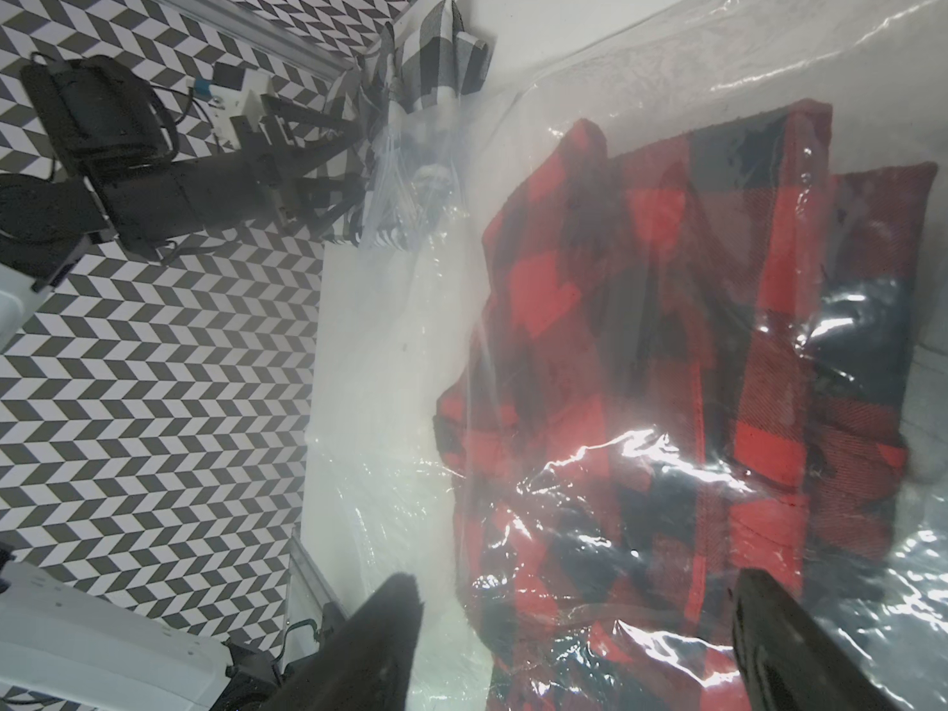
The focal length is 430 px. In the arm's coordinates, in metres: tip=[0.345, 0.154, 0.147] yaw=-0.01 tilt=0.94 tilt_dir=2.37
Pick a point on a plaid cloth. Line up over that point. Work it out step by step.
Plaid cloth: pixel (606, 573)
Spot straight below the gripper: (730, 487)
Error right in the image ≈ -0.048 m
Error up in the image ≈ -0.038 m
Image right, in the arm's axes = (cos(yaw), sin(yaw)) = (cos(-0.01), sin(-0.01)) = (1.000, -0.010)
Image up, in the arm's axes = (-sin(yaw), cos(yaw)) = (0.010, 1.000)
Move = error right * image right + error up * image up = -0.048 * (1.000, -0.010) + (-0.038) * (0.010, 1.000) = (-0.048, -0.038) m
New position = tip + move = (0.345, 0.154) + (-0.048, -0.038) = (0.297, 0.116) m
Distance to move = sqrt((-0.048)^2 + (-0.038)^2) = 0.061 m
Lined up to begin with (within 0.02 m)? 0.061 >= 0.02, so no
